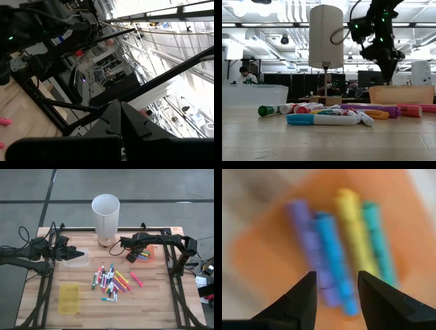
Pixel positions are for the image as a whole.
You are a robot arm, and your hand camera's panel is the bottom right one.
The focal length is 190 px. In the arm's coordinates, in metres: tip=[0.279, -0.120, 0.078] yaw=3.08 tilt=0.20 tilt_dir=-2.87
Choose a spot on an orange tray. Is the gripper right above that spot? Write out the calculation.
Orange tray: pixel (256, 250)
Going straight down, the gripper lands at: (318, 246)
Gap right in the picture ≈ -0.061 m
Gap up in the picture ≈ -0.004 m
Picture right, in the arm's axes = (cos(yaw), sin(yaw)) = (cos(3.08), sin(3.08)) = (-0.998, 0.062)
Picture up, in the arm's axes = (-sin(yaw), cos(yaw)) = (-0.062, -0.998)
Move = gap right × picture right + gap up × picture up = -0.061 × (-0.998, 0.062) + (-0.004) × (-0.062, -0.998) = (0.061, 0.000) m
New position = tip + move = (0.279, -0.120) + (0.061, 0.000) = (0.340, -0.120) m
Length of the move = √(0.061² + 0.000²) = 0.061 m
Lined up (within 0.02 m)? 0.061 ≥ 0.02, so no
